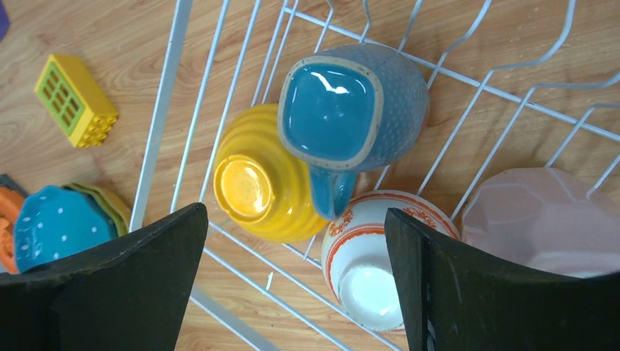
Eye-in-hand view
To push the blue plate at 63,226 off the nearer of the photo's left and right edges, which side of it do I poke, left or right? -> right
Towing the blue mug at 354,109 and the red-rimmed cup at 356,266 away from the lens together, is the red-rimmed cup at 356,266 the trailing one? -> no
